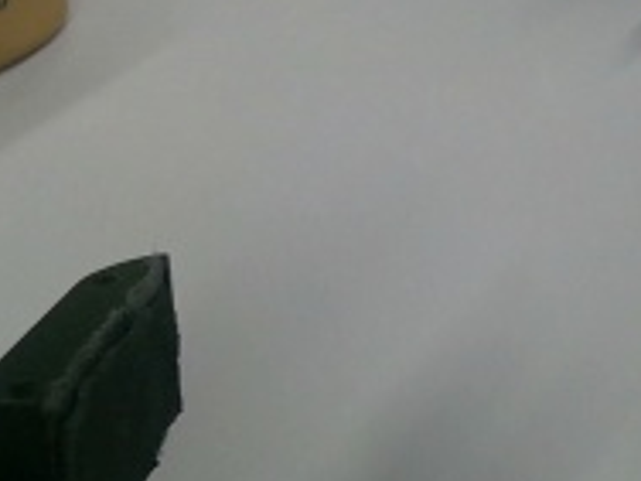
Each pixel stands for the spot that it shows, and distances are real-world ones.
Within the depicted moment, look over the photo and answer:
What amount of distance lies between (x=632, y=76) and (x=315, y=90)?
0.382 feet

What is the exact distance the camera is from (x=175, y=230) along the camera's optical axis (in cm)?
21.8

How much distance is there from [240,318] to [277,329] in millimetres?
11

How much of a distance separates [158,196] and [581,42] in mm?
166

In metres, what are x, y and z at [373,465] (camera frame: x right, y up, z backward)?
(0.013, -0.055, -0.179)

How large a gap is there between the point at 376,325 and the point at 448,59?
0.113 m

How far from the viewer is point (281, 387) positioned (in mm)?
190

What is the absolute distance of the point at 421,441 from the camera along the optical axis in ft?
0.599

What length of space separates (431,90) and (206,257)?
0.100 meters

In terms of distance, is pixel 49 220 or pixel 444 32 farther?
pixel 444 32

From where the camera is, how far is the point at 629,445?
18.3 centimetres

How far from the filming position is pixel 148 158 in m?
0.233

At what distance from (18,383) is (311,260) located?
146mm

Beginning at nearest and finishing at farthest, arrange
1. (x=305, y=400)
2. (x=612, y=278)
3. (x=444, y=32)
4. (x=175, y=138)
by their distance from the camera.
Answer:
(x=305, y=400) → (x=612, y=278) → (x=175, y=138) → (x=444, y=32)

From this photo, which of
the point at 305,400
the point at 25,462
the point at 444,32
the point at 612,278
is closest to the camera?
the point at 25,462

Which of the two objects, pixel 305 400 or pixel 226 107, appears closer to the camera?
pixel 305 400

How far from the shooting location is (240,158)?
0.769ft

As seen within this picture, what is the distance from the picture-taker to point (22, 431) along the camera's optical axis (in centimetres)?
6.7

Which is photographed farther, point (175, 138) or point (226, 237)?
point (175, 138)

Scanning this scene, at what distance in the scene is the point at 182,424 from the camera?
0.603 feet

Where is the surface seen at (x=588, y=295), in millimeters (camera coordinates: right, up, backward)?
(78, -16, -209)

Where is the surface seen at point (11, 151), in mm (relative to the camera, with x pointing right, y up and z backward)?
(-95, 27, -233)

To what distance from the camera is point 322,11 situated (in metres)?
0.278
